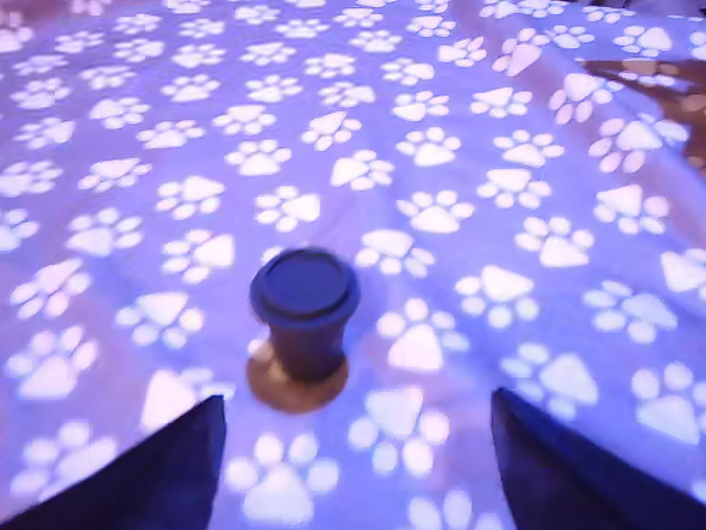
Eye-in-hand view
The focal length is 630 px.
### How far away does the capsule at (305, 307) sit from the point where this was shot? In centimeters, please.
19.7 cm.

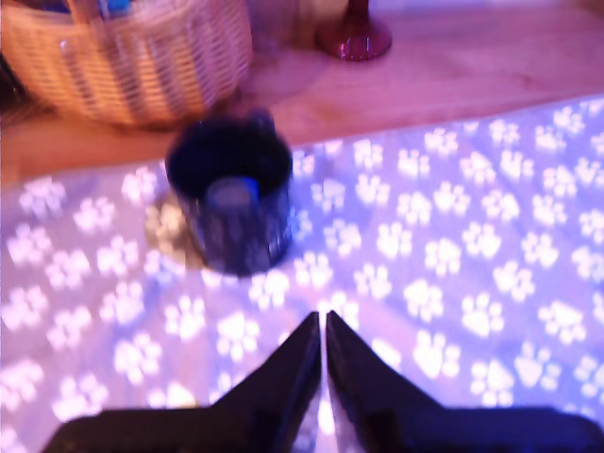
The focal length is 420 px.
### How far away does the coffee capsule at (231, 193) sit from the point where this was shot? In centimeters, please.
33.1 cm.

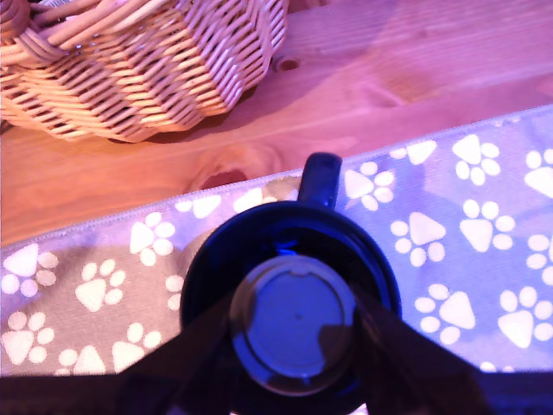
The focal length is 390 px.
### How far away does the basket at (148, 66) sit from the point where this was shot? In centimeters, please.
18.8 cm.

